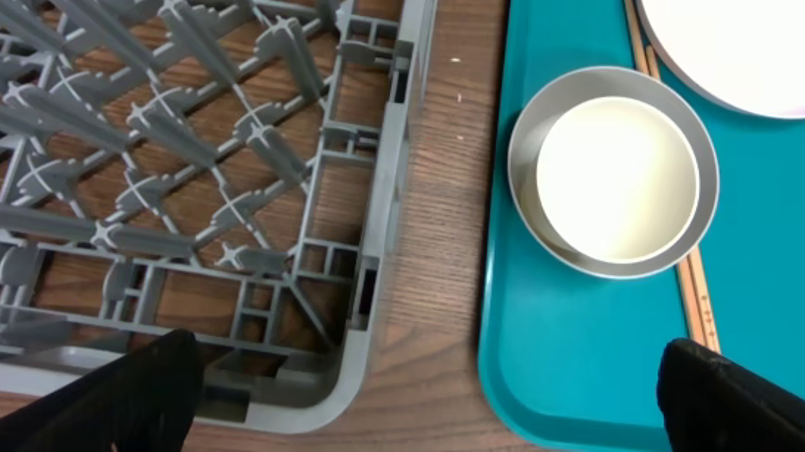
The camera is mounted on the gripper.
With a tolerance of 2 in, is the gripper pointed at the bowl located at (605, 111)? no
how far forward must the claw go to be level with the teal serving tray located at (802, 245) 19.5 cm
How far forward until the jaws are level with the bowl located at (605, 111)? 14.5 cm
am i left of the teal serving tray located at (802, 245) yes
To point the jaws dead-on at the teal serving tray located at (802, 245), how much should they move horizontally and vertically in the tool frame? 24.6 cm to the right, then 10.0 cm down
